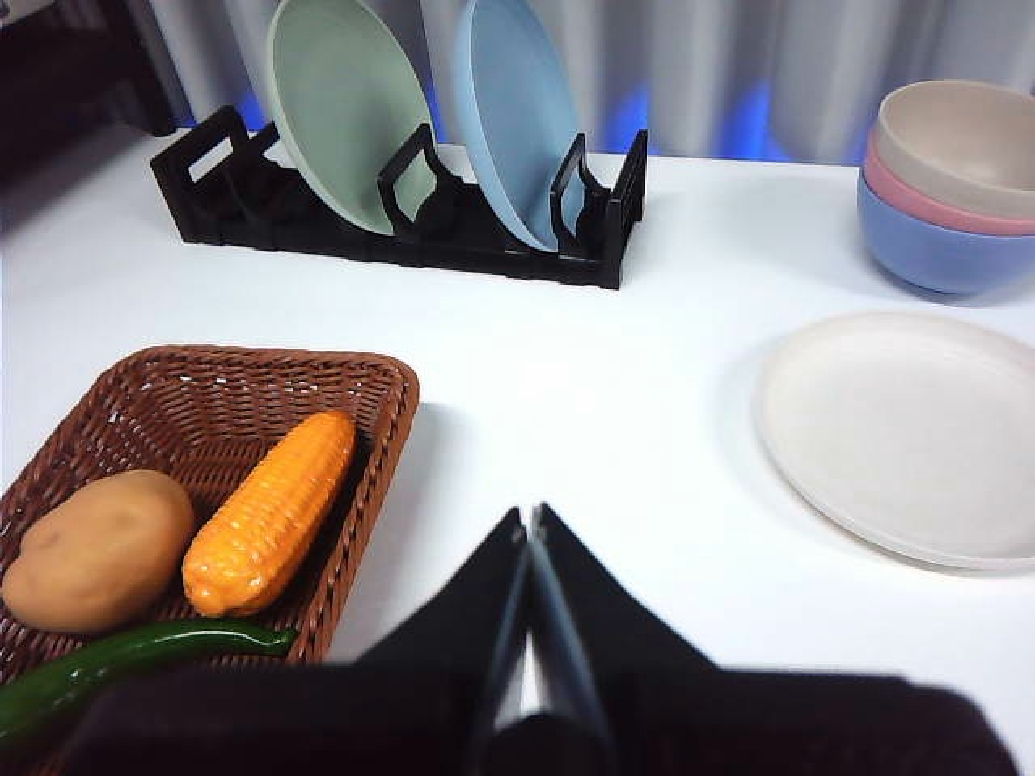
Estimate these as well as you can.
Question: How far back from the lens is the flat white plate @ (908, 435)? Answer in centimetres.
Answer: 44.6 cm or so.

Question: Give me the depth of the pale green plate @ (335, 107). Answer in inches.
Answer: Around 23.9 in.

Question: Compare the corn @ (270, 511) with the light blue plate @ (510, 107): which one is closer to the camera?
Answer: Should be the corn.

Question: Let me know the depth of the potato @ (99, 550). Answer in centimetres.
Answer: Depth: 33.5 cm.

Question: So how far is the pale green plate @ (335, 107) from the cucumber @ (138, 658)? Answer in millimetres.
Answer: I get 449 mm.

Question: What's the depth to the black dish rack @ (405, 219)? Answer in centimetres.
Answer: 61.2 cm or so.

